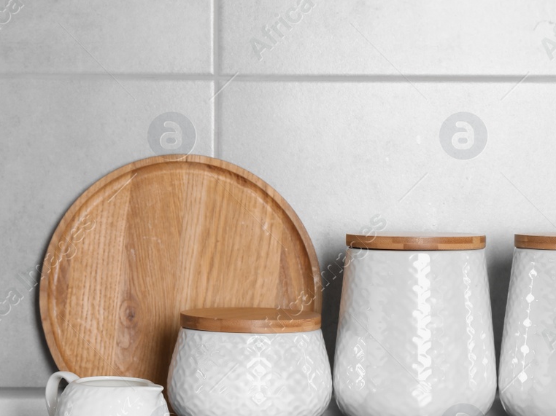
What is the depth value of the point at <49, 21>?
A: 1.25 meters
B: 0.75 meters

A

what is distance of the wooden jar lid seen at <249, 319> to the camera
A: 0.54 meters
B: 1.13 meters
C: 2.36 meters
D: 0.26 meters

B

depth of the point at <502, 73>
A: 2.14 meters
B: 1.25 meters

B

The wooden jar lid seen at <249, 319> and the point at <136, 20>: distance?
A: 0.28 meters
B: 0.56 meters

A

